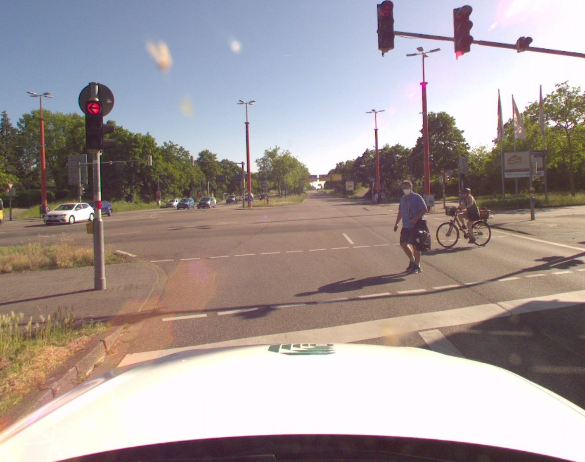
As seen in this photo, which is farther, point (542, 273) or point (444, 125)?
point (444, 125)

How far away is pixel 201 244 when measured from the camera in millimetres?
12925

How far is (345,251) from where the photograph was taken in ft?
36.0

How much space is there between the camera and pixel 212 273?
8.24 metres

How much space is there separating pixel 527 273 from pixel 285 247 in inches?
248

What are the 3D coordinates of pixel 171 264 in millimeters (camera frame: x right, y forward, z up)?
(-2850, 9598, -749)

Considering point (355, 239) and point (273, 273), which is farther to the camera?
point (355, 239)

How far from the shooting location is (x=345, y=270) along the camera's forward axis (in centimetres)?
827

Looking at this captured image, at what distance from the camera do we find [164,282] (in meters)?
7.45

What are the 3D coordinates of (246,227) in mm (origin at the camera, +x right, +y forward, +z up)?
(-2202, 19175, 212)

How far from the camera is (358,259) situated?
31.7 ft

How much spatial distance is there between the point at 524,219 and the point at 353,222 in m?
8.38

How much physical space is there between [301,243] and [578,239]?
28.1ft

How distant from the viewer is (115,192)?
63.3m

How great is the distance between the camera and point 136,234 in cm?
1676

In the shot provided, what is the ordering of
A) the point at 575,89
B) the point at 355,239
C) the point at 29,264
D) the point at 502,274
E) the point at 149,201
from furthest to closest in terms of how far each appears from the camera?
the point at 149,201
the point at 575,89
the point at 355,239
the point at 29,264
the point at 502,274

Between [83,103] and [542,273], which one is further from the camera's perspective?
[542,273]

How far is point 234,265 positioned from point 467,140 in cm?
6436

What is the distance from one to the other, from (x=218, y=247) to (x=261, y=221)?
1029 cm

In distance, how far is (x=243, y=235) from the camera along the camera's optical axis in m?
15.1

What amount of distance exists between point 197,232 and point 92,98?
35.4 feet

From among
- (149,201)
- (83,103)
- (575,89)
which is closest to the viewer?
(83,103)

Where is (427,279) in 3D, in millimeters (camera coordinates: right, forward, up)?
(2397, 7210, -837)
